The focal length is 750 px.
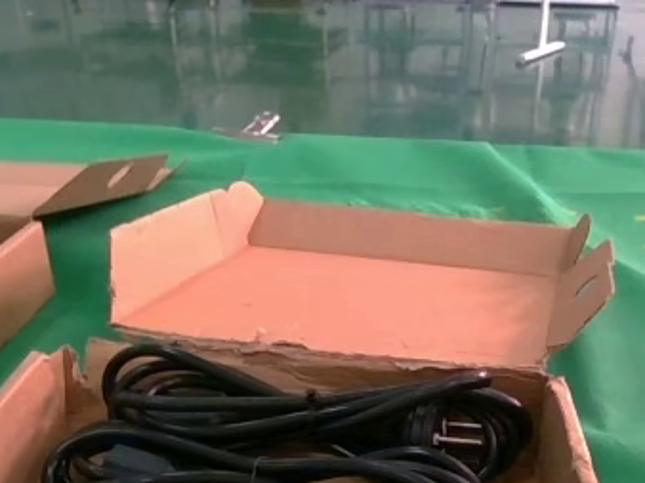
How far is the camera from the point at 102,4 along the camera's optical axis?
5031mm

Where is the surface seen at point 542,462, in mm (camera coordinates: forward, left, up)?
(307, -95, -95)

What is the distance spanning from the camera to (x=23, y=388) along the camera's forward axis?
337mm

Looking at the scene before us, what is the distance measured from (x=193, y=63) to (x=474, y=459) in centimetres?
373.1

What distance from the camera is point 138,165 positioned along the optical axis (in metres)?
0.582

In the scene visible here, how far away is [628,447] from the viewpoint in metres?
0.329

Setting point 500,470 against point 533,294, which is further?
point 533,294

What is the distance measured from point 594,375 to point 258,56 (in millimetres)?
3669

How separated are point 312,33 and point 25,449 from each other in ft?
13.266

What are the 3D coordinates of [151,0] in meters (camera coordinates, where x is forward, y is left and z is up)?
(5.027, 1.054, 1.496)

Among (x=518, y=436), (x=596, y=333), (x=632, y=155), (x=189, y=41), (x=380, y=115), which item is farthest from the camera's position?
(x=189, y=41)

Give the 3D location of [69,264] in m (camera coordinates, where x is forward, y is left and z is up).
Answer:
(0.540, 0.173, -0.017)

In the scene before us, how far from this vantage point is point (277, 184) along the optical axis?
2.138 feet

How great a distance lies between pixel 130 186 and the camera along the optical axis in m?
0.588

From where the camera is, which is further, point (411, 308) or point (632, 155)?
point (632, 155)

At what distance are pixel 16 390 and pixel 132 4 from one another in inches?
195.47

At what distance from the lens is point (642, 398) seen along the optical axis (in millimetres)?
360

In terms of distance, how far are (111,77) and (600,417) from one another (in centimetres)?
365.2

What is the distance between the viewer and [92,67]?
3889 mm

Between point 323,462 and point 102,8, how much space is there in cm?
505.5

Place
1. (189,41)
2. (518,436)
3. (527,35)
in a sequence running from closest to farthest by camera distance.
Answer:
1. (518,436)
2. (527,35)
3. (189,41)

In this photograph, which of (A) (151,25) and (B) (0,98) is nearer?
(B) (0,98)

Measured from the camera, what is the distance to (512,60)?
3589 millimetres
